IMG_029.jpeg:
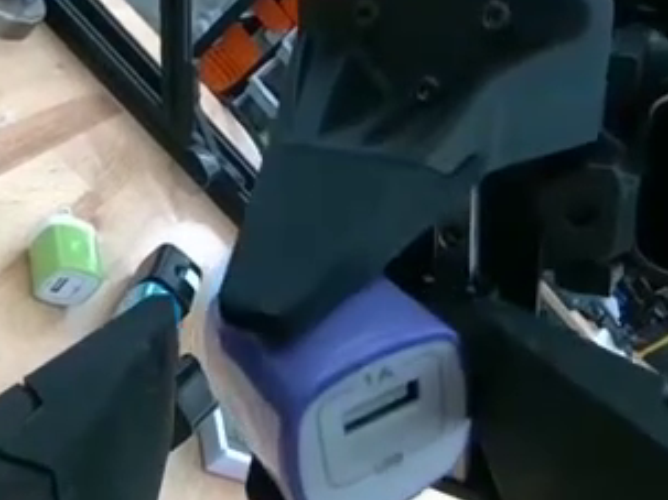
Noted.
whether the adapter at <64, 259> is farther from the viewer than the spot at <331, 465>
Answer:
yes
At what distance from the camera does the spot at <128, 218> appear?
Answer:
approximately 44.9 centimeters
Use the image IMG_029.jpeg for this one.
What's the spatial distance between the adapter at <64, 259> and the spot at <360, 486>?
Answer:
approximately 26.6 centimeters
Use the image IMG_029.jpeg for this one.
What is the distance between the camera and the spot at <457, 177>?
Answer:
approximately 11.8 centimeters
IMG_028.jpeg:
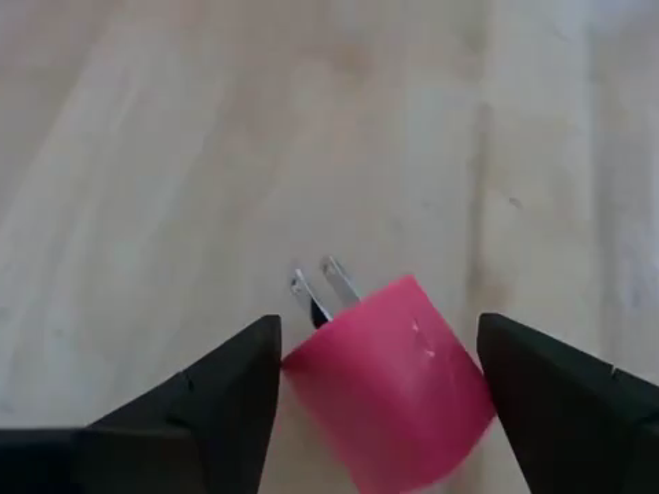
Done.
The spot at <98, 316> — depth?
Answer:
approximately 11.8 centimeters
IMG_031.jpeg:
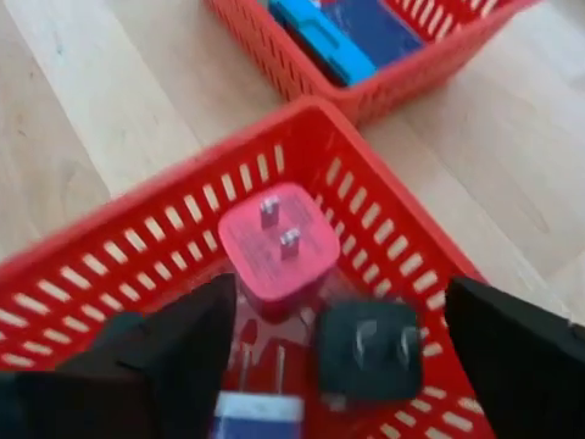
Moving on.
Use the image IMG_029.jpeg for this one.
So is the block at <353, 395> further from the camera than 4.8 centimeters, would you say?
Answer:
yes
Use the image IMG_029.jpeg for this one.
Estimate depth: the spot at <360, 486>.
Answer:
approximately 10.3 centimeters
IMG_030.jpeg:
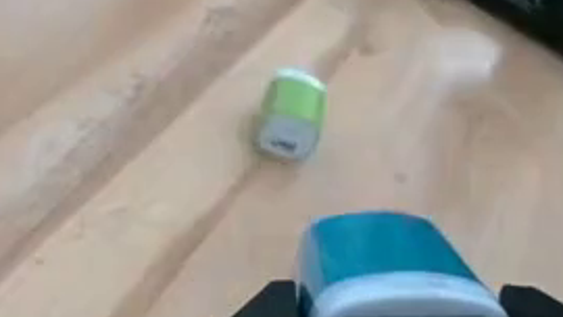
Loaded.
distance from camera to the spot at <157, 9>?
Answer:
approximately 38.5 centimeters
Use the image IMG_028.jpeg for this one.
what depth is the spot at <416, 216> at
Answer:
approximately 14.2 centimeters
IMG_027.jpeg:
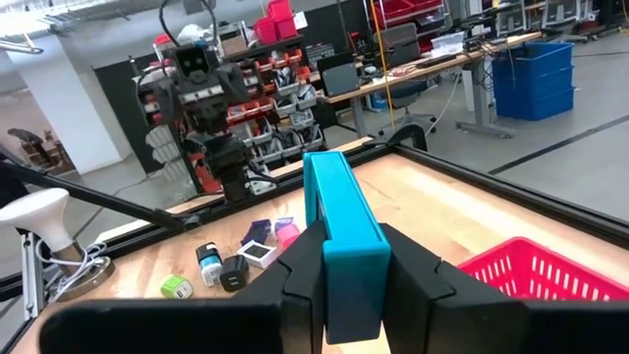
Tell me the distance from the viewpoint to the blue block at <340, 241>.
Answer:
approximately 8.1 centimeters
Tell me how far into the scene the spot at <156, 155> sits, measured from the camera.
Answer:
approximately 259.5 centimeters
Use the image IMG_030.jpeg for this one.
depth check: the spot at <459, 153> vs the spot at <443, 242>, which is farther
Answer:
the spot at <459, 153>
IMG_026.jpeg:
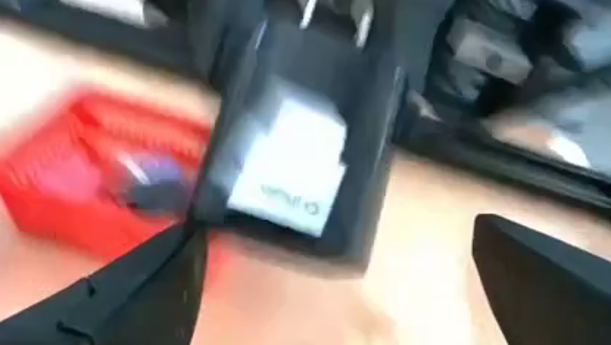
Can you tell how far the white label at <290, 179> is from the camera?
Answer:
approximately 10.2 centimeters
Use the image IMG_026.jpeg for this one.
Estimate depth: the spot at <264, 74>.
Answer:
approximately 10.1 centimeters
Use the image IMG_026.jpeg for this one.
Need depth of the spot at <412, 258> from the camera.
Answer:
approximately 37.5 centimeters
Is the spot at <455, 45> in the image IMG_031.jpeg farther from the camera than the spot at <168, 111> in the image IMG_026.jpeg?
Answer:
no
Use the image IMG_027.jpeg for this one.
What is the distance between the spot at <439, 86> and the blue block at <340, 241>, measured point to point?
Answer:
approximately 485.7 centimeters
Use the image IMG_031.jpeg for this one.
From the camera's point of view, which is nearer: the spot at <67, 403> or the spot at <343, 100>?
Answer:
the spot at <67, 403>
